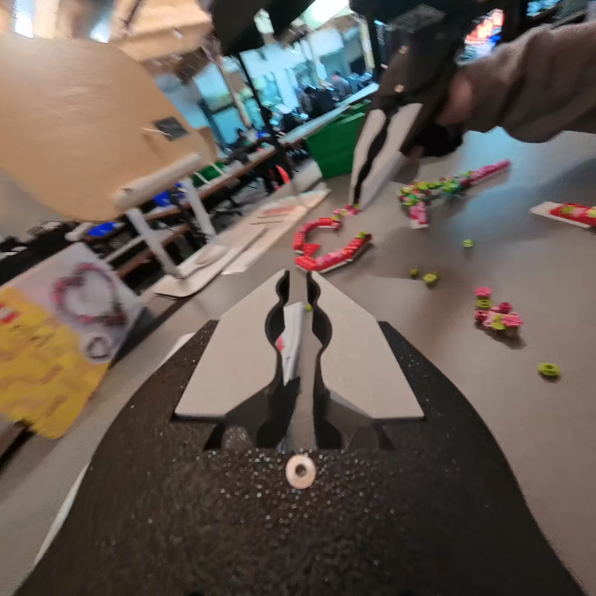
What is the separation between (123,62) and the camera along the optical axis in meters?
0.443

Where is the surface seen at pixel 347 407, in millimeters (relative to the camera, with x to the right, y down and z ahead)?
(13, 29, 66)

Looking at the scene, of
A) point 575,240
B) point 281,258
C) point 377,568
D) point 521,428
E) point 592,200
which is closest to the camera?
point 377,568

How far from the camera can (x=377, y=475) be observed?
0.162 feet

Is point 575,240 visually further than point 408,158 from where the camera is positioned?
No

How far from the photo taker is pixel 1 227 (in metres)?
4.637

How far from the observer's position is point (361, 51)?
192.38 inches

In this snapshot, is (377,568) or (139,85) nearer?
(377,568)

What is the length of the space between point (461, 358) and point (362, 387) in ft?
0.420

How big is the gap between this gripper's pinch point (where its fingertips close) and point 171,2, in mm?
7213

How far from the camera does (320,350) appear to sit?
21.8 cm

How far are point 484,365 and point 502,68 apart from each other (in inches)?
10.32

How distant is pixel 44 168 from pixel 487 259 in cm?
48.9

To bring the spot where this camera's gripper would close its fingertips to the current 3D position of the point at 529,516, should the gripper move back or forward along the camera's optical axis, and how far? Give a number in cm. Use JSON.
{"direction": "back", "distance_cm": 10.5}

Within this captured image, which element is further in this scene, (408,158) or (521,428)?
(408,158)

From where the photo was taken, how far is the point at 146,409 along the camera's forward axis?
64 millimetres

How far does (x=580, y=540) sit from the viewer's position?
0.094 metres

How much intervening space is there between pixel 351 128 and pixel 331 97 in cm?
517.6

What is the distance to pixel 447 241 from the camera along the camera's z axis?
0.257 meters

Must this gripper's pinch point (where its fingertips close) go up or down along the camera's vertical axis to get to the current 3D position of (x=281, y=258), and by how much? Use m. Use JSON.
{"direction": "up", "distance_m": 0.046}

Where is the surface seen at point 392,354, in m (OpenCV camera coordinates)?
(0.031, 0.018, 0.081)

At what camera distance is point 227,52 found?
570 millimetres

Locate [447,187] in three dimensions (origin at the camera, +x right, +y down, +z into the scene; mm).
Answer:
(189, -139, 316)

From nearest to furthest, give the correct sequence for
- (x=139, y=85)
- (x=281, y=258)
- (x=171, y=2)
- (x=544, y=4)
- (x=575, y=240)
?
(x=575, y=240)
(x=281, y=258)
(x=139, y=85)
(x=544, y=4)
(x=171, y=2)

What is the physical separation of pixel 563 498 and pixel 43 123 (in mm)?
565

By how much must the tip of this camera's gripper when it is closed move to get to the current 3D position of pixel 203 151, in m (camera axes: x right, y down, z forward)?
(-0.195, -0.287, 0.364)

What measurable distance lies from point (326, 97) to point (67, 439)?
572.8 cm
